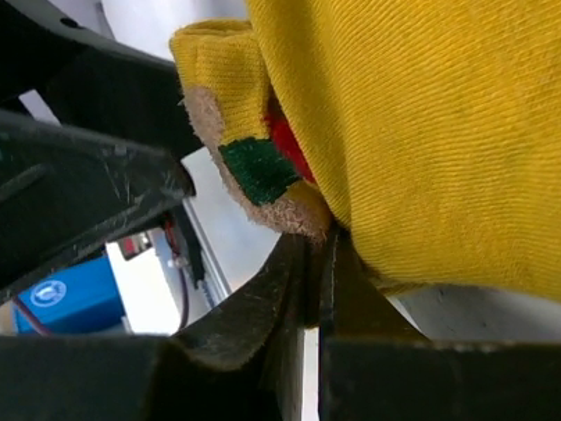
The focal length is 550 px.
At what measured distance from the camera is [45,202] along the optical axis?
0.15 metres

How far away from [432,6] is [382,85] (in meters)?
0.02

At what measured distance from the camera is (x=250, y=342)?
7.4 centimetres

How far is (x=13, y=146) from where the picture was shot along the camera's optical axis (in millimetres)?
146

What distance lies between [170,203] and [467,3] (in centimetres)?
9.6

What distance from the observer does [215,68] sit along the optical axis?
12.8 cm

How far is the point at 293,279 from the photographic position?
104mm

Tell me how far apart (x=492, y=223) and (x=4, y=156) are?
0.12 m

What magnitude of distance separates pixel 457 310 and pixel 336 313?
0.04 metres

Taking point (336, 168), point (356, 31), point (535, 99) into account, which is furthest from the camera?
point (336, 168)

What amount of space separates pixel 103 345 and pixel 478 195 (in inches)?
2.43

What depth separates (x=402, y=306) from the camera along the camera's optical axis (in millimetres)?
138

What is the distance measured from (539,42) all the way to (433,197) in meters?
0.03

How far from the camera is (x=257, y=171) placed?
0.13 metres

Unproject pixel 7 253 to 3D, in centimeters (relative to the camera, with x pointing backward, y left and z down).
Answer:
(-16.4, 7.7, 1.2)

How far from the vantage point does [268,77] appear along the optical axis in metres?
0.12

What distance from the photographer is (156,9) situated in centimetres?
32.2

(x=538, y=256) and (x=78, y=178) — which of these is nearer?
(x=538, y=256)

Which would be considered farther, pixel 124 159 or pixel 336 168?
pixel 124 159

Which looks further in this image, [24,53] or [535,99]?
[24,53]

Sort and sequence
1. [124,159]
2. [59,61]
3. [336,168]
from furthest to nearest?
[59,61] > [124,159] > [336,168]

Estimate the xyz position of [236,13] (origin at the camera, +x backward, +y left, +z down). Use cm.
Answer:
(-18.5, 1.5, -6.8)

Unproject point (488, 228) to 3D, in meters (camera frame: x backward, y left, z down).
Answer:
(-0.082, -0.032, 0.003)
